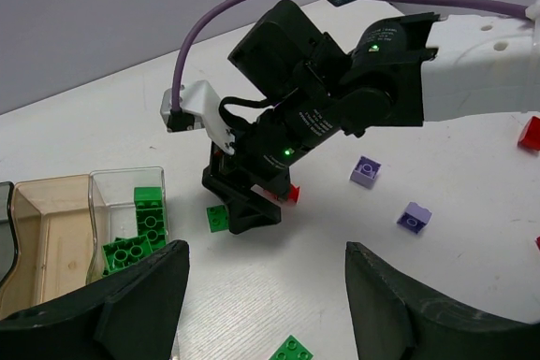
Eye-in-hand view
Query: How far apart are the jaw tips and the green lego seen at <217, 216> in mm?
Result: 328 mm.
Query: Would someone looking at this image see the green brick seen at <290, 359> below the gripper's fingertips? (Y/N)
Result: Y.
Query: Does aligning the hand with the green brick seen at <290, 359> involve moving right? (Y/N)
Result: Y.
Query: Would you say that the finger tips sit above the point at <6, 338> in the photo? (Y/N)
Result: Y.
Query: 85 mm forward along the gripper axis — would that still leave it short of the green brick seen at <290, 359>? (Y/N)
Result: N.
